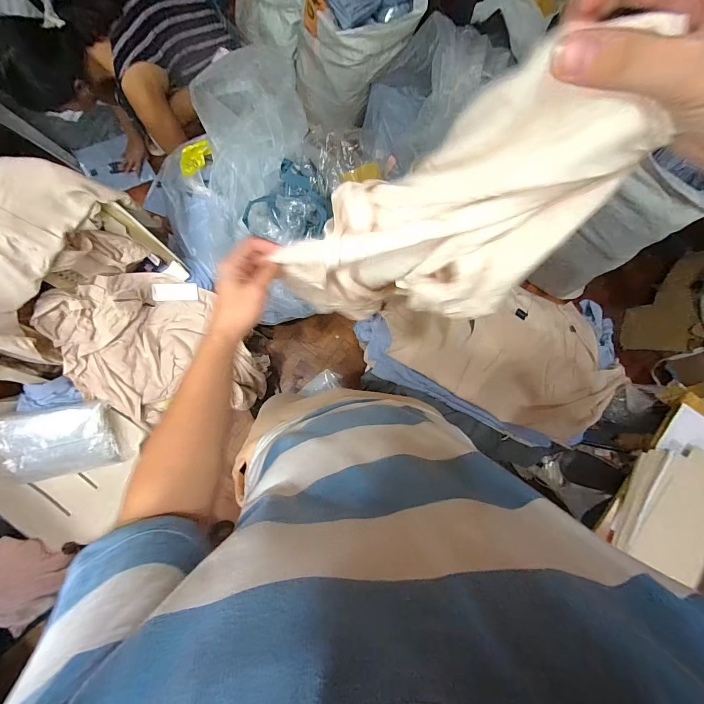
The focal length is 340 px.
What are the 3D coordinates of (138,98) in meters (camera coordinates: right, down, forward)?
(-0.582, -0.690, 0.921)

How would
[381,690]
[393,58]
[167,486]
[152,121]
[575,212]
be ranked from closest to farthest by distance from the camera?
[381,690] → [575,212] → [167,486] → [152,121] → [393,58]

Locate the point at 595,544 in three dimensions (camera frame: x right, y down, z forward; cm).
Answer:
(16.2, 12.8, 22.5)

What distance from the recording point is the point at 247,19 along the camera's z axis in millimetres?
1219

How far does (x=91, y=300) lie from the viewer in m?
0.834

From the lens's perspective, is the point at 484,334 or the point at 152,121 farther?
the point at 152,121

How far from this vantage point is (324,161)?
74.3 cm

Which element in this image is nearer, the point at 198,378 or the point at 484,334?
the point at 198,378

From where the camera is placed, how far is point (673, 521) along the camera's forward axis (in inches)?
21.06

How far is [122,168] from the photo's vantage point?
133.4 centimetres

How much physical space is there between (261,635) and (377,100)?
1555 mm

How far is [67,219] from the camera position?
0.651 metres

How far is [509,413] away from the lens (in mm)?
817

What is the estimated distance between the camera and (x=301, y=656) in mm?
168

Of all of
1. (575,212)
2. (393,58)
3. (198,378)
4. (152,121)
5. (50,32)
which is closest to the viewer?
(575,212)

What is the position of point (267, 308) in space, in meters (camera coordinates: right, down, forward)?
(-0.252, -0.129, 1.002)

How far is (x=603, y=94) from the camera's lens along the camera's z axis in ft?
0.560

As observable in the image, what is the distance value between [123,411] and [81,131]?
3.653 feet

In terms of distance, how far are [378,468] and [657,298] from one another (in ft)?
5.469

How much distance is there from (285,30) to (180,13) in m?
0.448

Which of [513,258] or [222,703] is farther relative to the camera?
[513,258]

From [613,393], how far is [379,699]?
85.1 centimetres

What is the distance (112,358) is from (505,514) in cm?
97.2
